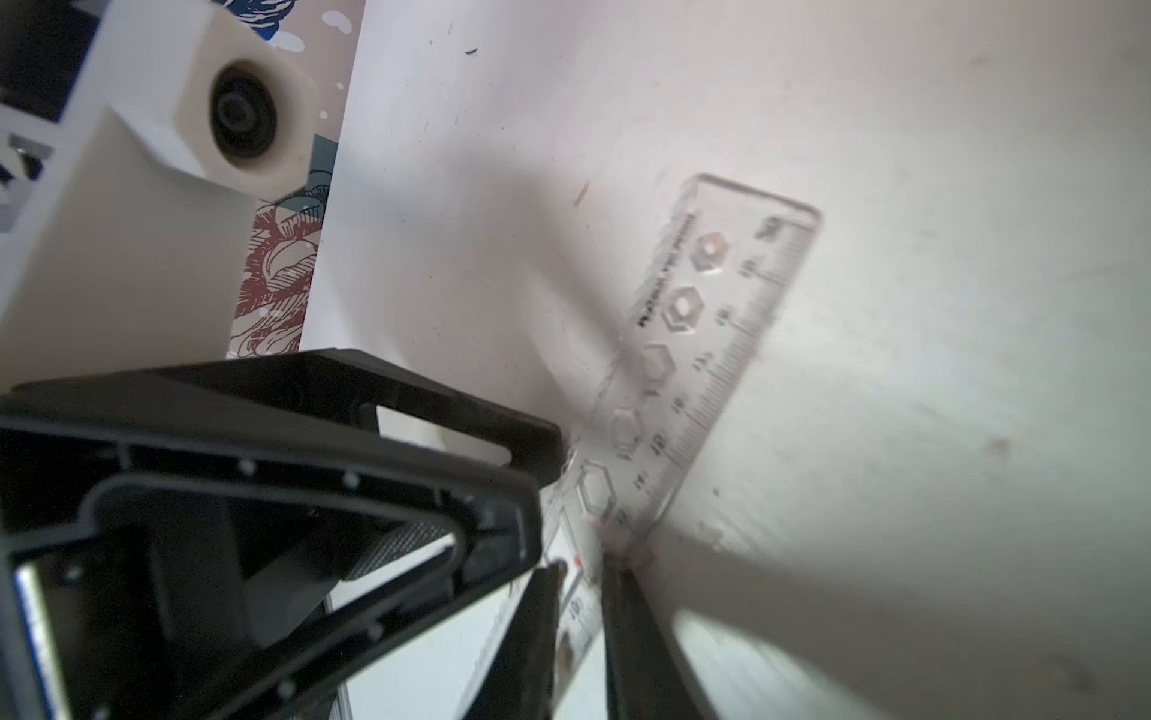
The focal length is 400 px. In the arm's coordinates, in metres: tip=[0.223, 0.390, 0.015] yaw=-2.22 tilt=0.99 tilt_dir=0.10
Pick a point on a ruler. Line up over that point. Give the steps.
Ruler: at (737, 238)
Spot straight below the gripper: (596, 581)
Offset right in the image ≈ 0.043 m
Offset up in the image ≈ 0.068 m
Image right, in the arm's axes = (cos(yaw), sin(yaw)) = (cos(-2.22), sin(-2.22)) = (-0.605, -0.797)
Image up, in the arm's axes = (-sin(yaw), cos(yaw)) = (0.797, -0.605)
Move = offset right * image right + offset up * image up = 0.043 * (-0.605, -0.797) + 0.068 * (0.797, -0.605) = (0.028, -0.075) m
Goal = tip + move = (0.223, 0.390) + (0.028, -0.075) = (0.251, 0.315) m
Length of the move = sqrt(0.028^2 + (-0.075)^2) = 0.080 m
Lined up to begin with (within 0.02 m)? 0.080 >= 0.02, so no
